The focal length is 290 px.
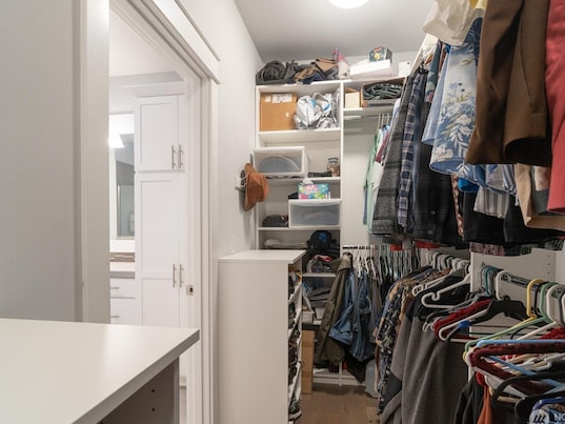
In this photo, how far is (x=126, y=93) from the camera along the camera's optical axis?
8.82 ft

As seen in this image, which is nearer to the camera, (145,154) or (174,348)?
(174,348)

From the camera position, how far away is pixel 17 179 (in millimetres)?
632

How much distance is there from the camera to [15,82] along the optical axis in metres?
0.63

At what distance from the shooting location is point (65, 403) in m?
0.31

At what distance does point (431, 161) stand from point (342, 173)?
69.9 inches

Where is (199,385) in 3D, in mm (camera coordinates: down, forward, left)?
(934, 1590, 445)

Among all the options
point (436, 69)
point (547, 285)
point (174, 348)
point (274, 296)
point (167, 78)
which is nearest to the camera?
point (174, 348)

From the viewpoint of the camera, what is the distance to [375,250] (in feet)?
8.45

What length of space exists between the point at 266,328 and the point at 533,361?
1.27 metres

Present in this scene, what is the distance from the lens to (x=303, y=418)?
2.03 m

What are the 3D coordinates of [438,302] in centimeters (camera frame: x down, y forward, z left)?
(37, 119, -65)

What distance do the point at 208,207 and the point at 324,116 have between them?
1.40 m

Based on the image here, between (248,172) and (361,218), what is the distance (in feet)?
3.86

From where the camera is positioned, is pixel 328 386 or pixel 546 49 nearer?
pixel 546 49

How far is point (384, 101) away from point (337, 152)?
63 centimetres

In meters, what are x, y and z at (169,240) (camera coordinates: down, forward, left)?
(0.20, 2.12, 0.80)

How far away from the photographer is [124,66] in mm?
2452

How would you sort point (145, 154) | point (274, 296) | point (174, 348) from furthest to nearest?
point (145, 154) > point (274, 296) > point (174, 348)

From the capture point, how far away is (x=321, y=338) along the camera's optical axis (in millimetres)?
2358

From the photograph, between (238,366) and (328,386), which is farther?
(328,386)

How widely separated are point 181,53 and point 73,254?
3.44ft

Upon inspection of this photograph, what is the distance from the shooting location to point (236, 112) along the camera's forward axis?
2073 millimetres
